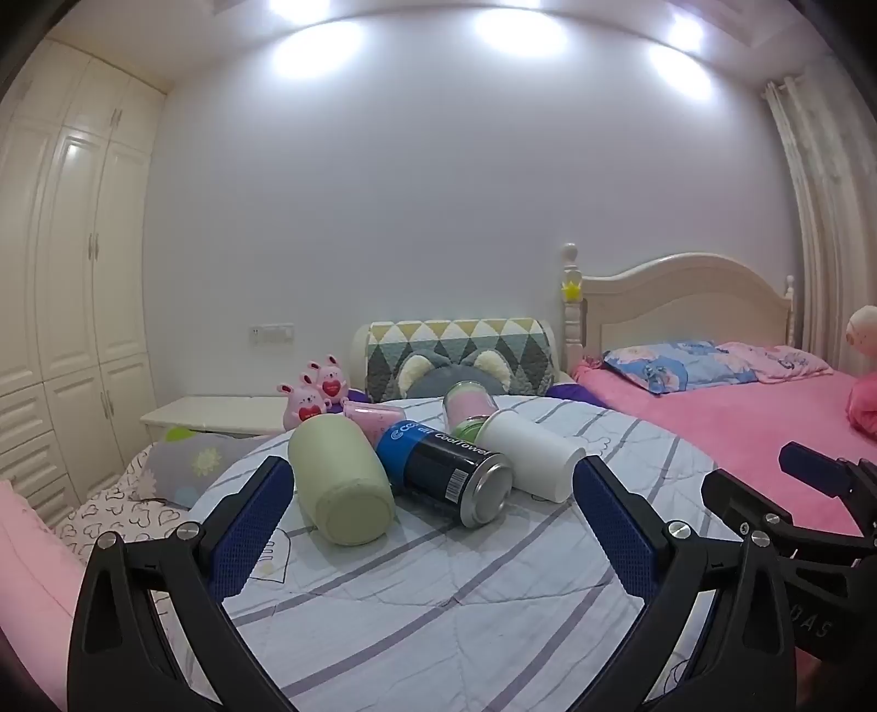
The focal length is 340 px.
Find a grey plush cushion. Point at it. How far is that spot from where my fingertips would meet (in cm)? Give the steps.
Where the fingertips would meet: at (430, 448), depth ≈ 13.1 cm
Grey plush cushion: at (437, 382), depth ≈ 104.5 cm
Ahead = object depth - fingertip depth = 104.5 - 13.1 = 91.4 cm
Right of the fingertips ≈ 1.8 cm
Down from the fingertips ≈ 3.4 cm
Straight-line distance = sqrt(ahead^2 + right^2 + down^2) = sqrt(91.4^2 + 1.8^2 + 3.4^2) = 91.5 cm
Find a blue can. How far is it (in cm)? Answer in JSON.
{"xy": [458, 478], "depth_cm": 23.5}
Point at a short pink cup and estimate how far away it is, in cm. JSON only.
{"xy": [372, 419], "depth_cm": 35.4}
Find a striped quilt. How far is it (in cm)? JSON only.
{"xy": [437, 616], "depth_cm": 15.3}
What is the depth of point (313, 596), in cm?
16.4
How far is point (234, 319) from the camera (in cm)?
138.8
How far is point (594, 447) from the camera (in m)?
0.355
